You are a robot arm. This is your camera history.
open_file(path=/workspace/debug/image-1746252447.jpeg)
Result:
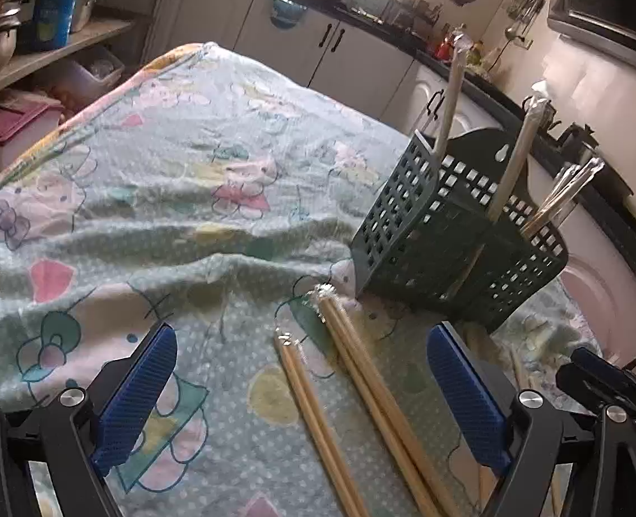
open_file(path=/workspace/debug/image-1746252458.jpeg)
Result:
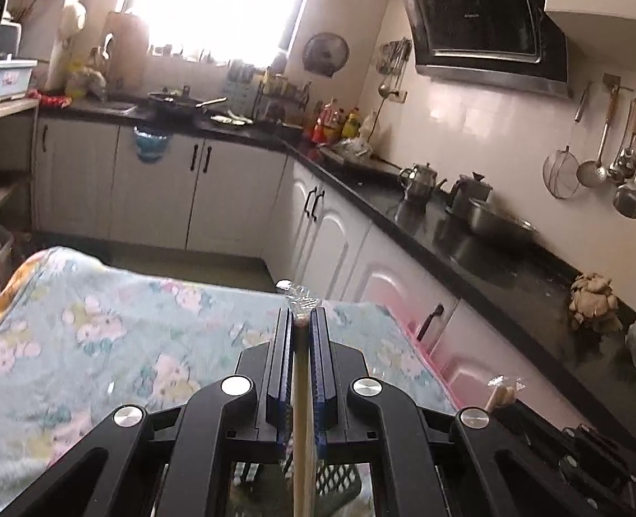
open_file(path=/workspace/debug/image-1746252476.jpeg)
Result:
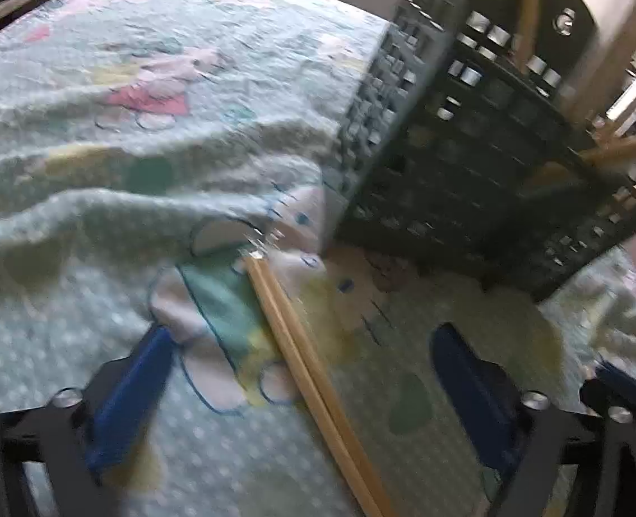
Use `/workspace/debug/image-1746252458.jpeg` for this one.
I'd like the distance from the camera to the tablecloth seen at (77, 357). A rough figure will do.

39 cm.

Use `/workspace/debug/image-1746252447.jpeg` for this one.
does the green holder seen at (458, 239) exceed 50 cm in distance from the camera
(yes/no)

No.

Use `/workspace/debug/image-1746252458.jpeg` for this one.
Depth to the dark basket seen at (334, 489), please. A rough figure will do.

26 cm.

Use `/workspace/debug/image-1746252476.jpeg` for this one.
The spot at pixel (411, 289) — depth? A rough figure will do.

16 cm.

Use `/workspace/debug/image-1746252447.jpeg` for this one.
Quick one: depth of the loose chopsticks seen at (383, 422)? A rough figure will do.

20 cm.

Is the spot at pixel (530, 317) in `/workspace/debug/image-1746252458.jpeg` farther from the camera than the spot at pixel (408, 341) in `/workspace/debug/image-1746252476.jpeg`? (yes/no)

Yes.

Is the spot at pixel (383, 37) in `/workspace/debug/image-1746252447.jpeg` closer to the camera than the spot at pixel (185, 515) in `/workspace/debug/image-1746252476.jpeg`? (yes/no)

No.

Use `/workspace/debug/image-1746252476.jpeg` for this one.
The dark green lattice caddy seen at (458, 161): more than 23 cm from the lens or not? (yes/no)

No.

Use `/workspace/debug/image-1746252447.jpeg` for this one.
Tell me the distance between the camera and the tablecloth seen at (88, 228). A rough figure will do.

19 cm.

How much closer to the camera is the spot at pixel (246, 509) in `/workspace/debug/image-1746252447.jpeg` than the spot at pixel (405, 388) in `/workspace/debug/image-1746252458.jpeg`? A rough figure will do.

43 cm.

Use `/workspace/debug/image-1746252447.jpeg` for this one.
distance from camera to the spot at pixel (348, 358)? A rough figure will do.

22 cm.

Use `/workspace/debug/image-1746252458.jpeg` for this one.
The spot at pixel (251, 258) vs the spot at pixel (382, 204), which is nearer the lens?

The spot at pixel (382, 204).

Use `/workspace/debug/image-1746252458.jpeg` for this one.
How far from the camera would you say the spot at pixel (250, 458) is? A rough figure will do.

7 cm.

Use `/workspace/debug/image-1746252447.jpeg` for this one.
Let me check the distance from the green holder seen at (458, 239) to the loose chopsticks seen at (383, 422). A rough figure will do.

14 cm.

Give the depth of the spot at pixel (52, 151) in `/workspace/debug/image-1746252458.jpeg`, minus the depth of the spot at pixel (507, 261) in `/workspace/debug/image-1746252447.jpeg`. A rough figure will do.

93 cm.

